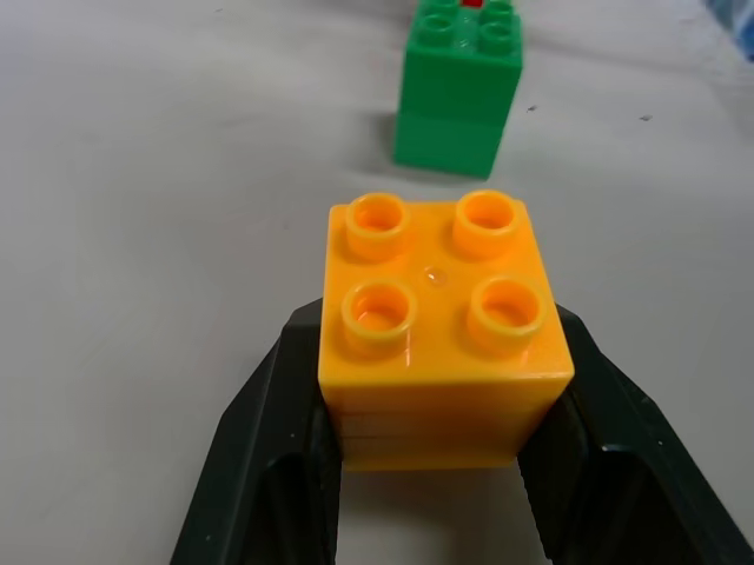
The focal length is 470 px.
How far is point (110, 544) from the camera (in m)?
0.082
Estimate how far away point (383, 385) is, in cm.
6.3
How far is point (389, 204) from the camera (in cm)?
7.7
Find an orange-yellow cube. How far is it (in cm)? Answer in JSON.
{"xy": [445, 364], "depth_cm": 6.3}
